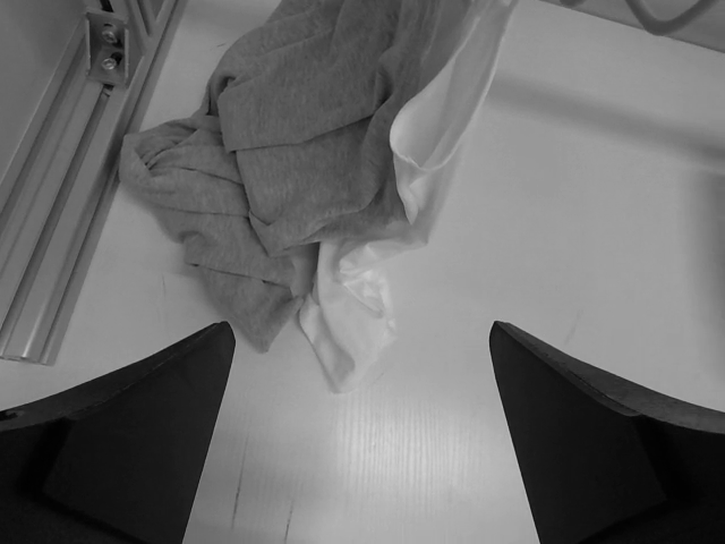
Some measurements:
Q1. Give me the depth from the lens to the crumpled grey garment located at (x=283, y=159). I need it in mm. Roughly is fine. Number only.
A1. 340

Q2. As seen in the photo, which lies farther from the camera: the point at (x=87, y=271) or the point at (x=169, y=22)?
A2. point at (x=169, y=22)

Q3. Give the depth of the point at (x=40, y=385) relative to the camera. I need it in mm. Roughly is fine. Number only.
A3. 331

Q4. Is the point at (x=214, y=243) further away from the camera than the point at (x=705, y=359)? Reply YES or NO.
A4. NO

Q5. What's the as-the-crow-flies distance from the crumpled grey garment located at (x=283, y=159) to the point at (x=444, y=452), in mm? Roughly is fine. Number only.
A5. 273

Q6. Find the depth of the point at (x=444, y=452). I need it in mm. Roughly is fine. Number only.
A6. 373

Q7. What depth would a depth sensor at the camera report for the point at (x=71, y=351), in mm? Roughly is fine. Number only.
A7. 343

